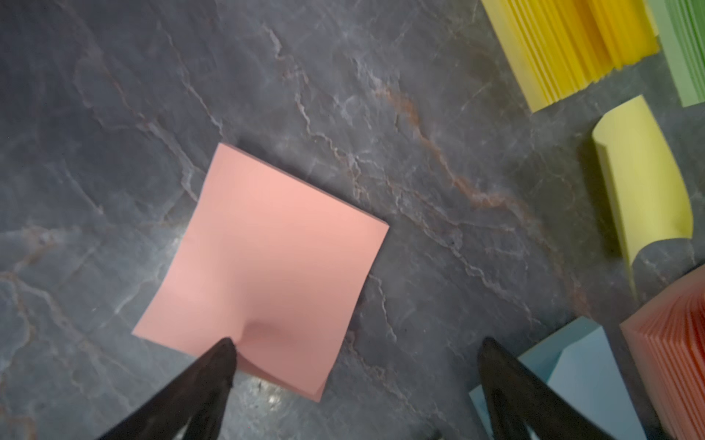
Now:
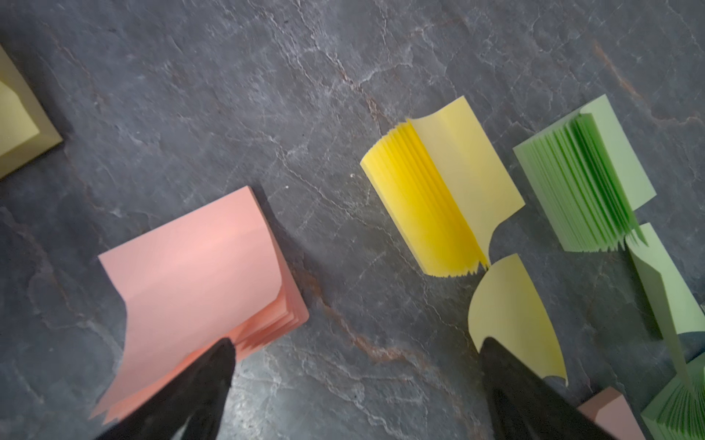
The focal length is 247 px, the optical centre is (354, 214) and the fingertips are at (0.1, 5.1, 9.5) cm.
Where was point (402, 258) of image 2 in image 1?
[509, 93]
